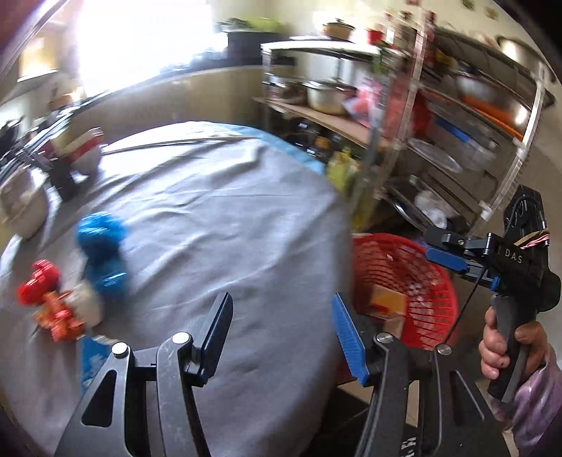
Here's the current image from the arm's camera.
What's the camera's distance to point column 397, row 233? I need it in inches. 31.6 in.
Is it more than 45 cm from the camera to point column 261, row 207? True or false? False.
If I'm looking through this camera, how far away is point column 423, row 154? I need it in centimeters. 44.1 cm.
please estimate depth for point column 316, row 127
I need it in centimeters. 98.3 cm.
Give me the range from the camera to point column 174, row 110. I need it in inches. 45.9 in.
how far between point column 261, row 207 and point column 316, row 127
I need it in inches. 34.7 in.
